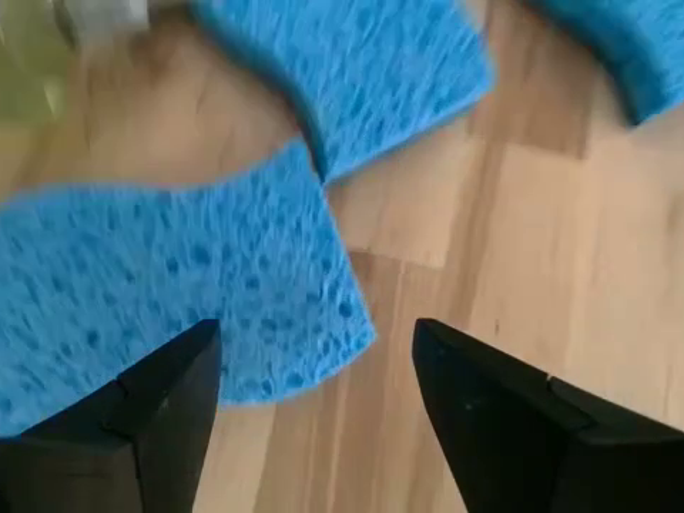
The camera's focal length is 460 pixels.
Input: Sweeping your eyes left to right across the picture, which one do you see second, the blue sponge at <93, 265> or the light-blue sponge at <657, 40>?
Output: the light-blue sponge
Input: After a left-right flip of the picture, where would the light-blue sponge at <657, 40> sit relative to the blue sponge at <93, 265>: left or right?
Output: left
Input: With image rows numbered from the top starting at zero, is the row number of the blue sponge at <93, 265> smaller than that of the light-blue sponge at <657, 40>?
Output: no
